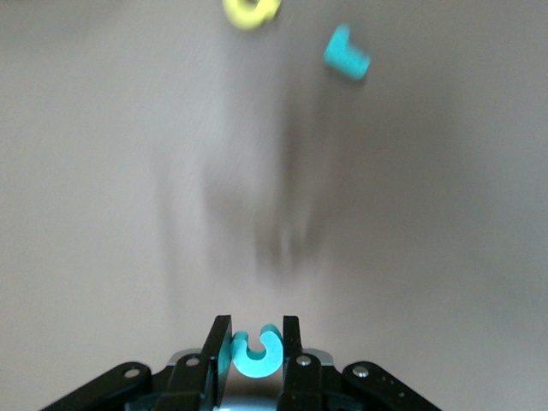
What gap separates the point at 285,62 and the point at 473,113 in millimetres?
113

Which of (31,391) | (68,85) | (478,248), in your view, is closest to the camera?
(68,85)

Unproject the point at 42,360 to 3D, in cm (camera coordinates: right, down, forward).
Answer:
(-17.0, 11.0, 23.9)

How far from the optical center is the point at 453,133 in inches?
7.67

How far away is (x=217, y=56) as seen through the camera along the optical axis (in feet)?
0.608

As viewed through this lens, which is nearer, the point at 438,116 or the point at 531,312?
the point at 438,116

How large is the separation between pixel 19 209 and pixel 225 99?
0.150m

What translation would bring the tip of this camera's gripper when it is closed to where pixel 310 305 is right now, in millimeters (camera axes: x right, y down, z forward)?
(33, 3, 61)

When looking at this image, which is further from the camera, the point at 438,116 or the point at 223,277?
the point at 223,277

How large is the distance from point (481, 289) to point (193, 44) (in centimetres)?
23.8

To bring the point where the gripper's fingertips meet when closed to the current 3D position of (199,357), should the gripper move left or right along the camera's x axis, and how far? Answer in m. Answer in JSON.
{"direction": "left", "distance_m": 0.018}

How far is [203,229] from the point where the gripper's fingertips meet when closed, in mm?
78

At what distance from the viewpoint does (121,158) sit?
20.1 cm

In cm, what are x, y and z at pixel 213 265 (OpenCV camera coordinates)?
(-4.1, 3.7, 21.8)

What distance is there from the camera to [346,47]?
7.21 inches

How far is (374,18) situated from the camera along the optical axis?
7.06 inches

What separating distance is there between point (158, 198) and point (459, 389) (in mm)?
253

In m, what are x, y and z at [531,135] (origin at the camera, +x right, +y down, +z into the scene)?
(0.151, -0.044, 0.195)

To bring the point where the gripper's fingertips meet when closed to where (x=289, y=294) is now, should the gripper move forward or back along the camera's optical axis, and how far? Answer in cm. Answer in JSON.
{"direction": "forward", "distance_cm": 5.9}

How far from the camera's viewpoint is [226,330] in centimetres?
14.6

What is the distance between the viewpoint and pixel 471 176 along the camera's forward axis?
201 millimetres

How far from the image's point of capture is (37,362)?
0.239 meters

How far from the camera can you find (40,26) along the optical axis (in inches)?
7.17

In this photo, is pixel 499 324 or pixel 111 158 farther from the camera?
pixel 499 324

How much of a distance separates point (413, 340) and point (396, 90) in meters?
0.168

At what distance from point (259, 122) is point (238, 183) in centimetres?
3.8

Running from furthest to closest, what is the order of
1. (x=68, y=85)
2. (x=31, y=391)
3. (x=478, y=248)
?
1. (x=31, y=391)
2. (x=478, y=248)
3. (x=68, y=85)
